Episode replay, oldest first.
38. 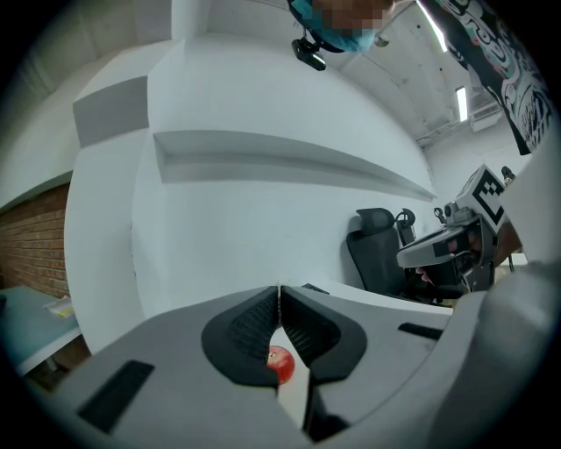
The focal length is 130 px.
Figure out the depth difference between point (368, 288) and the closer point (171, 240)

8.0 in

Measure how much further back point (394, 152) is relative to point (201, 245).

20.0 in

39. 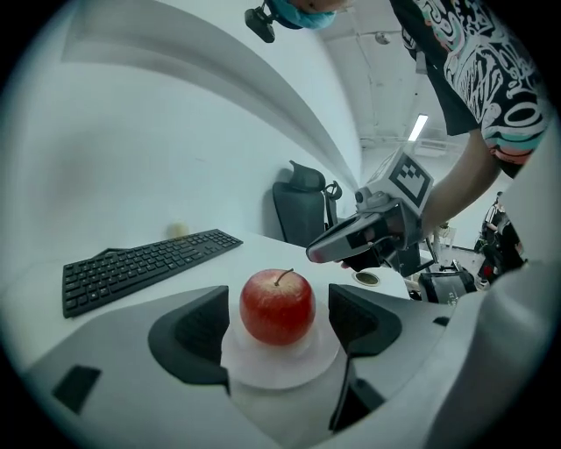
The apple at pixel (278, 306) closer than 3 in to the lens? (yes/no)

no

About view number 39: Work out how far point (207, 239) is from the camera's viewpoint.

15.9 in

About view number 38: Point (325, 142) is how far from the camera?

25.2 in

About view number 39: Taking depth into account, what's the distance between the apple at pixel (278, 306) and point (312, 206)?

34.9 in

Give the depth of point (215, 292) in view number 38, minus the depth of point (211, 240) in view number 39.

4.3 in

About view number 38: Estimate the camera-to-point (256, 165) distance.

26.0 in

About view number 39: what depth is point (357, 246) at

5.7 in

